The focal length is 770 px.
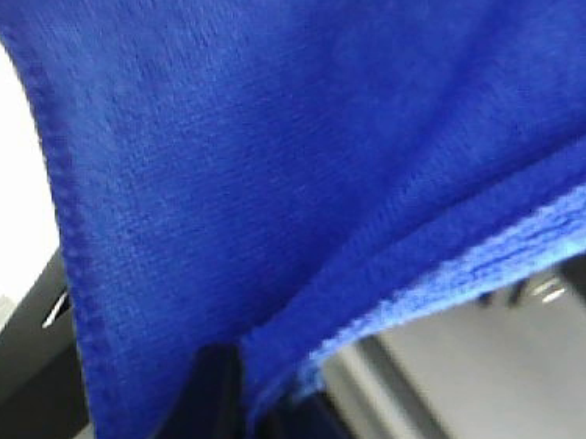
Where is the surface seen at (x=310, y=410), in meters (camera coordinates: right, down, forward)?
(0.002, 0.024, 0.096)

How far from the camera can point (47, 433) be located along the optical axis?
10.30 inches

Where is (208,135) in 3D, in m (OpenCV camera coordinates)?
(-0.015, -0.015, 0.137)

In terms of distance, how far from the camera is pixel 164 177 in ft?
0.442

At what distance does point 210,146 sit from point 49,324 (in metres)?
0.188

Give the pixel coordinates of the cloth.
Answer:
(368,94)

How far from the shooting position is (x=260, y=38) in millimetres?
140

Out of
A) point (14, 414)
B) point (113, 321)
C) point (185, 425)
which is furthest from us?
point (14, 414)

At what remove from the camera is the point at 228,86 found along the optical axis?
0.453ft

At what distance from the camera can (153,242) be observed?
0.132m

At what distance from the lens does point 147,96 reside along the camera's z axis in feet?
0.442

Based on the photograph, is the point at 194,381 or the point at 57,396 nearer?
the point at 194,381

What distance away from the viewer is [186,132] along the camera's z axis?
136 millimetres

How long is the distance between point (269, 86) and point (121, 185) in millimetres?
32

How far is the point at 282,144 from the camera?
0.138 m

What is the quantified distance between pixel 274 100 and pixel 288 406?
62mm

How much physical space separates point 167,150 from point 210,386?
0.049 m

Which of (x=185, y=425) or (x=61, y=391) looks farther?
(x=61, y=391)
